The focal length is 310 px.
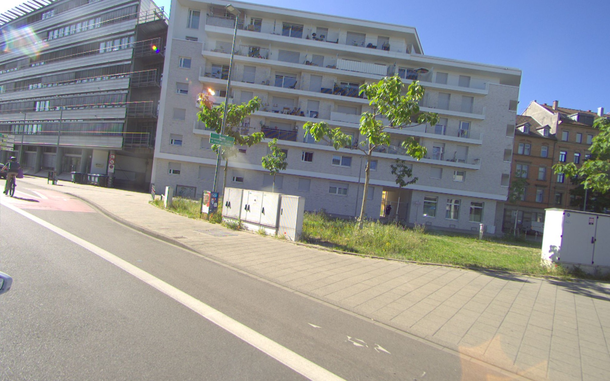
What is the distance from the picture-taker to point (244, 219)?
11.4 m

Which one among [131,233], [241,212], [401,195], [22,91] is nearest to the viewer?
[131,233]

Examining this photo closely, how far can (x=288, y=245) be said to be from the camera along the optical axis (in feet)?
30.0

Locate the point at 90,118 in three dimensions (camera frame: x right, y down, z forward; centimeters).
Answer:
(-2646, -955, 3844)

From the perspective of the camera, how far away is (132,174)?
141 feet

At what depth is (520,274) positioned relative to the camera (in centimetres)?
863

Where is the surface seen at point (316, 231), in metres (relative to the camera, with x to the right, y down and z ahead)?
(0.39, 1.26, 12.53)

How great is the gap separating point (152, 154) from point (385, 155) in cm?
2625

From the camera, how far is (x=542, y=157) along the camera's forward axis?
2065 inches

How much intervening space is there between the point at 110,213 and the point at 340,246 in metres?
9.76

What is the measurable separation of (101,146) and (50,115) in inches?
527

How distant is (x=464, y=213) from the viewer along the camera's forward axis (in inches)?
1435

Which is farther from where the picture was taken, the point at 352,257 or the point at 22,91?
the point at 22,91

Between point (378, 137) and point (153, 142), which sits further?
point (153, 142)

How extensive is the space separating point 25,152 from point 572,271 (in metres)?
65.4

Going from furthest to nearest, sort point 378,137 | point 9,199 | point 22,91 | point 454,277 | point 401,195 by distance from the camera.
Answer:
point 22,91, point 401,195, point 9,199, point 378,137, point 454,277

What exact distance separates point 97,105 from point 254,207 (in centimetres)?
3725

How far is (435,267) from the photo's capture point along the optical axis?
8.31m

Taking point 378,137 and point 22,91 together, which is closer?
point 378,137

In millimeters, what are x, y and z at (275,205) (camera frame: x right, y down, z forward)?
(-1011, 211, 10373)

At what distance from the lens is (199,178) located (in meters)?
35.1

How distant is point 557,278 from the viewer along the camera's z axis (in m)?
8.64

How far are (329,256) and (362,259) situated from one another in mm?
885
